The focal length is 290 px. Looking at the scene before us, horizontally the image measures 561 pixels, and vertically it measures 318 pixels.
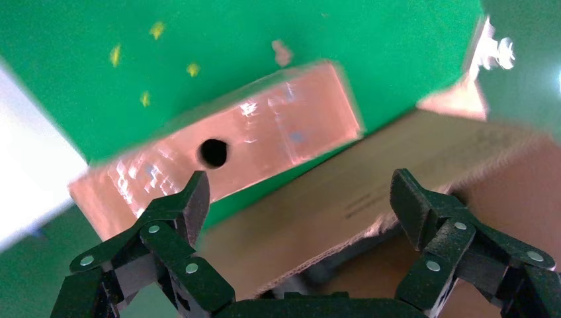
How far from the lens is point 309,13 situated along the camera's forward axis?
1.261ft

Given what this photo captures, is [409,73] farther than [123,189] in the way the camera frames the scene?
Yes

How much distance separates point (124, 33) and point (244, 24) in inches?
6.28

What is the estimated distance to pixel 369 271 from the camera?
1.679 ft

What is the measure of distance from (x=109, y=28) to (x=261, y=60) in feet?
0.67

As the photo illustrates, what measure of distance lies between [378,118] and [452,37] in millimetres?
149

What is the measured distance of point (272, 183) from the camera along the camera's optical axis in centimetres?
45.5

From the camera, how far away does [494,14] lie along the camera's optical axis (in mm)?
397

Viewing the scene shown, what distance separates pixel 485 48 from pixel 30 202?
0.72 meters

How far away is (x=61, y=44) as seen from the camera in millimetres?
378

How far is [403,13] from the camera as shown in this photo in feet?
1.28

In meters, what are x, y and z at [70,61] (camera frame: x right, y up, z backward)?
(-0.285, 0.135, -0.385)

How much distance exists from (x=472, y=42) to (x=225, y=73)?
13.88 inches

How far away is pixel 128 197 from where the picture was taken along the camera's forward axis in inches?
9.28

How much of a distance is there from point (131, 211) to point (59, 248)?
35.9 centimetres

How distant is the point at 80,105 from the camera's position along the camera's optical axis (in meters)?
0.40

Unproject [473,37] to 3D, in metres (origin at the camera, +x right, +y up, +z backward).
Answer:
(0.270, 0.177, -0.405)

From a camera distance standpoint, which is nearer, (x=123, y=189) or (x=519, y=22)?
(x=123, y=189)

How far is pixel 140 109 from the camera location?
0.41 m

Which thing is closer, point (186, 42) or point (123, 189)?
point (123, 189)

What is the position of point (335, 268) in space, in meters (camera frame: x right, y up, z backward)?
(0.095, -0.190, -0.516)
